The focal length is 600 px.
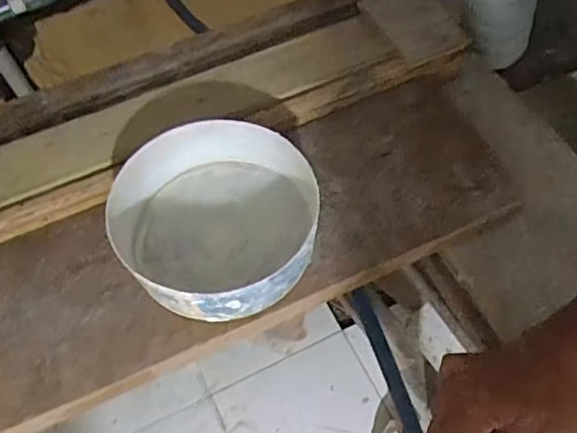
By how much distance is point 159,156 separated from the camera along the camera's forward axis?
0.564 metres

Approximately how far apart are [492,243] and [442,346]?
1.105 meters

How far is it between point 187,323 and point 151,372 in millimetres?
51

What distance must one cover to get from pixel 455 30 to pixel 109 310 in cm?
46.8

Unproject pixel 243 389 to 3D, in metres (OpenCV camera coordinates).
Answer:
(-0.124, 0.474, 1.638)

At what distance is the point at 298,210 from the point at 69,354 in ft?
0.782

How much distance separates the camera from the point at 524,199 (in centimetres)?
58.8

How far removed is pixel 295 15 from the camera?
66.7cm

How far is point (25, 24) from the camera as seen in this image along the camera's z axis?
3.220 ft

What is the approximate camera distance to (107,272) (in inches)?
21.54

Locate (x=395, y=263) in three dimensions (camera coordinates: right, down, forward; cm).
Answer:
(9.8, 4.3, 54.6)

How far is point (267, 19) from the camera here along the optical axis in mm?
667

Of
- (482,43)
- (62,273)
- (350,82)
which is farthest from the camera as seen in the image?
(482,43)

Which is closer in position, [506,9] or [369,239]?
[369,239]

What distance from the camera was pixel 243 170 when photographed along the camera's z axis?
23.41 inches

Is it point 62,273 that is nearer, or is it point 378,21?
point 62,273

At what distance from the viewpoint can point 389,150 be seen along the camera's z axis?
59.3 cm

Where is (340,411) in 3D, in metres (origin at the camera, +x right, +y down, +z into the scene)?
(0.137, 0.516, 1.585)

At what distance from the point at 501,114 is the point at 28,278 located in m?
0.501

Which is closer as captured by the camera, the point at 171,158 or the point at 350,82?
the point at 171,158

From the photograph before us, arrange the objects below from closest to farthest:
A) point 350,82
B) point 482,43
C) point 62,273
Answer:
point 62,273, point 350,82, point 482,43

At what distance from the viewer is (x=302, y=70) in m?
0.619

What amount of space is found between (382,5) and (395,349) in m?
0.816
